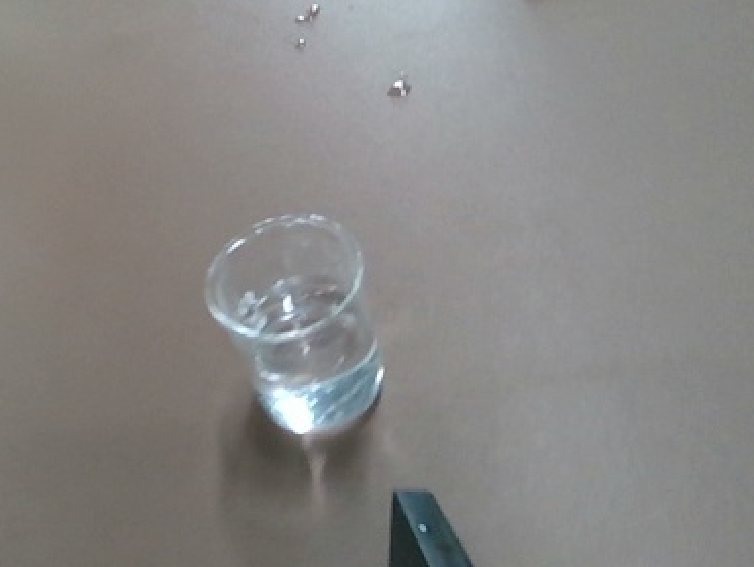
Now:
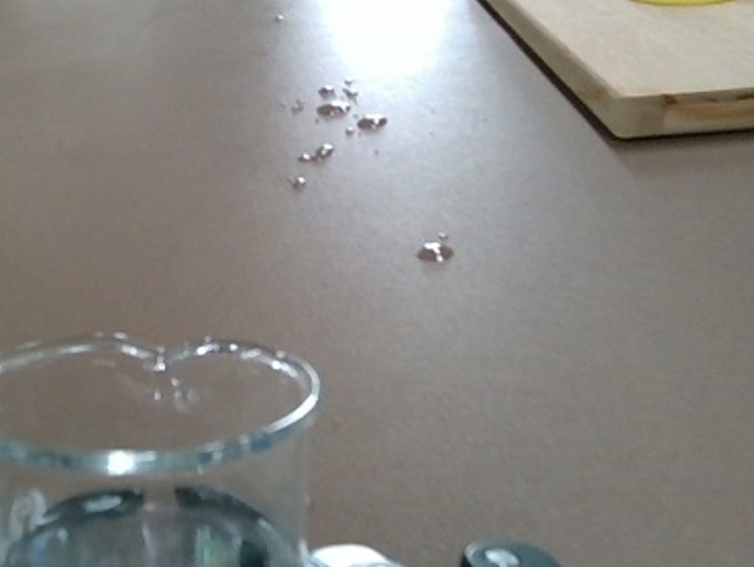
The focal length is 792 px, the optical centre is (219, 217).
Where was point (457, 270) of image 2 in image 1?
[414, 101]
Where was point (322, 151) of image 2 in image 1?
[312, 11]
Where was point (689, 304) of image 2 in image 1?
[551, 106]
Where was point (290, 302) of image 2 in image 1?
[312, 140]
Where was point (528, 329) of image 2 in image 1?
[457, 137]
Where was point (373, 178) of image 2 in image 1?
[352, 32]
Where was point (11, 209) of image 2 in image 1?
[98, 95]
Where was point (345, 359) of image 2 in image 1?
[352, 174]
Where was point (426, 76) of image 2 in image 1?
out of view
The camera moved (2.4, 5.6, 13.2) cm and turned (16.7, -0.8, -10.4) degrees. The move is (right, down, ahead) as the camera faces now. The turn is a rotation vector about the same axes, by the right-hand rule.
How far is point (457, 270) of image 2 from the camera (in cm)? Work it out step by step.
Match in image 1: (414, 101)
Lens distortion: small
With the camera's turn undone = (414, 101) rotated by (-16.7, 0.8, 10.4) degrees = (424, 371)
Shift in y = 371 - 270 = 101 px
Pixels from centre = 371 - 217 = 154 px
Depth = (focal length * move down - pixels from centre * move ahead) / shift = (792 * 5.6 - 154 * 13.2) / 101 = (4435.2 - 2032.8) / 101 = 2402.4 / 101 = 23.8 cm
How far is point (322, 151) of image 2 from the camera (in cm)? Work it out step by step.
Match in image 1: (312, 11)
Lens distortion: small
With the camera's turn undone = (312, 11) rotated by (-16.7, 0.8, 10.4) degrees = (335, 265)
Shift in y = 265 - 151 = 114 px
Pixels from centre = 265 - 217 = 48 px
Depth = (focal length * move down - pixels from centre * move ahead) / shift = (792 * 5.6 - 48 * 13.2) / 114 = (4435.2 - 633.6) / 114 = 3801.6 / 114 = 33.3 cm
